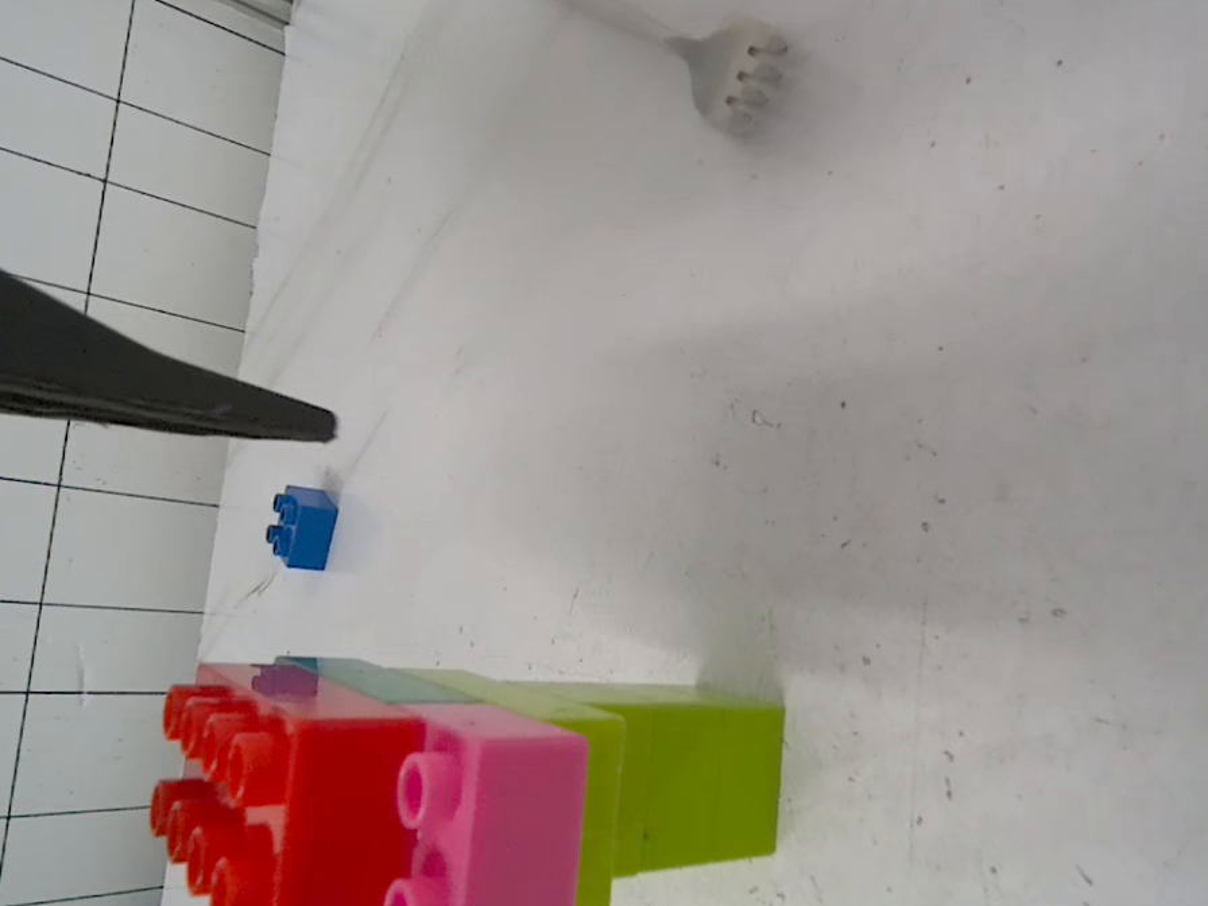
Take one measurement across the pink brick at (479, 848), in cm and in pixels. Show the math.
Actual size ≈ 2.3 cm
Opposite edges: (417, 842), (577, 859)
Size in pixels = √((577 − 417)² + (859 − 842)²) = 161 px
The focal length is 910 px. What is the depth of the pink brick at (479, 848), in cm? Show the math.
Depth = focal length × actual size ÷ size in pixels = 910 × 2.3 ÷ 161 = 13.0 cm
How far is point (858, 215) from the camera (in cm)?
21.0
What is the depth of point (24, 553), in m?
0.647
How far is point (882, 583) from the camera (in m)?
0.191
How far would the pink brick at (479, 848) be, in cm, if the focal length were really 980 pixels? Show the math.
Depth = focal length × actual size ÷ size in pixels = 980 × 2.3 ÷ 161 = 14.0 cm
